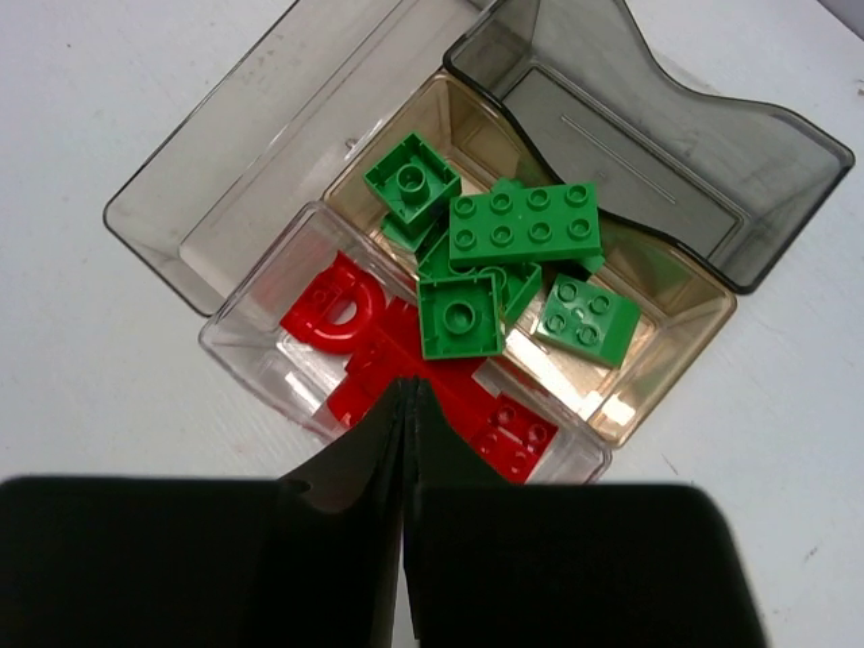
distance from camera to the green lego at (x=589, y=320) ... 25.1 centimeters
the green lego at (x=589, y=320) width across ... 4.4 centimeters
